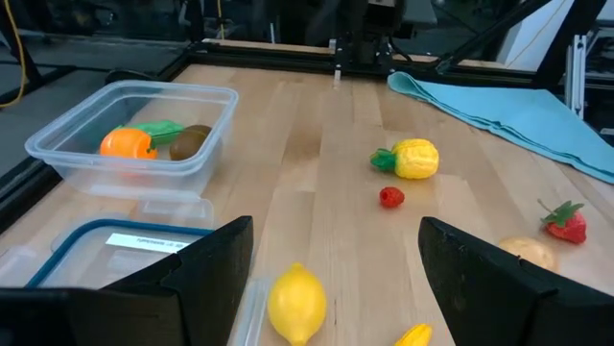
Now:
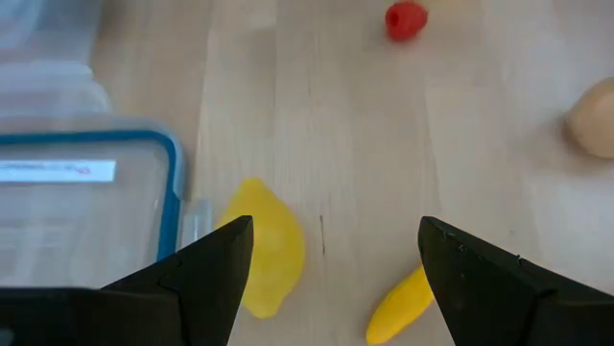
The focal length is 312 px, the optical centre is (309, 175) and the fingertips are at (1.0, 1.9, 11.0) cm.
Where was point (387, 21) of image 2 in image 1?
[380, 197]
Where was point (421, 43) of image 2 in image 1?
[401, 211]
